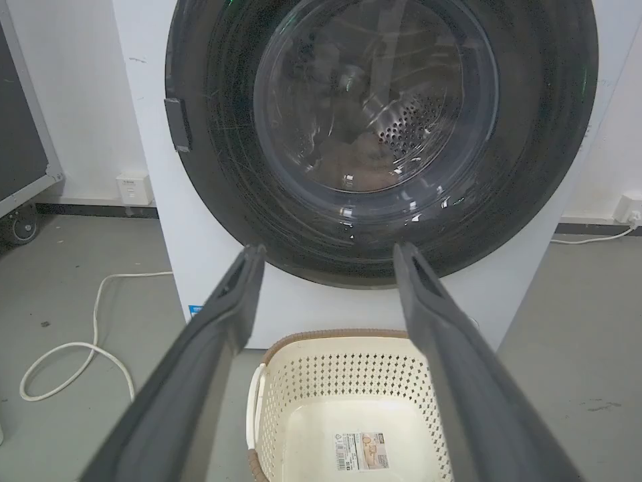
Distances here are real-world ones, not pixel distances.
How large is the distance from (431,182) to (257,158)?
252mm

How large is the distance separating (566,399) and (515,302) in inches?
9.36

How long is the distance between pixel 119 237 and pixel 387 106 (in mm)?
964

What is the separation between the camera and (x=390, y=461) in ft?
1.679

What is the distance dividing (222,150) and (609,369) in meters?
0.867

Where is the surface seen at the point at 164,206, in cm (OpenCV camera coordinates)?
(-23.0, -5.0, 48.6)

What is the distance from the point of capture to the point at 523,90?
1.166 feet

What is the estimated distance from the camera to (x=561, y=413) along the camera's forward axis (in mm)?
582

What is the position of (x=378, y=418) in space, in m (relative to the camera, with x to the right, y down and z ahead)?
(0.101, 0.310, 0.570)

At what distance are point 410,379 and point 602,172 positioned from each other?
0.969m

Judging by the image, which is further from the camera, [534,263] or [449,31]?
[534,263]

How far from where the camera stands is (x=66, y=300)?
811 millimetres

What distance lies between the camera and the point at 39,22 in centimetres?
83.4

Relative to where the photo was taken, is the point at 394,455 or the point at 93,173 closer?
the point at 394,455

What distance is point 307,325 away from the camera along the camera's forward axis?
0.614m

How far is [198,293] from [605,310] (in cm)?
97.1

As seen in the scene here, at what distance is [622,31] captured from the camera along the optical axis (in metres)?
0.341

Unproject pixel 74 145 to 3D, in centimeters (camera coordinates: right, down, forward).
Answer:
(-77.3, -29.9, 102.3)

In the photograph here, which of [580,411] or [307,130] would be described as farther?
[580,411]

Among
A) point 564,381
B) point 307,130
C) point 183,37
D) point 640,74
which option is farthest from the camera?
point 640,74

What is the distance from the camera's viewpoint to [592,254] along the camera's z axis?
1000 mm

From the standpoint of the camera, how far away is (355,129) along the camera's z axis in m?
0.455

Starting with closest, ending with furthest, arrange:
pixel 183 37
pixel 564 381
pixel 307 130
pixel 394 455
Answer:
pixel 183 37, pixel 307 130, pixel 394 455, pixel 564 381
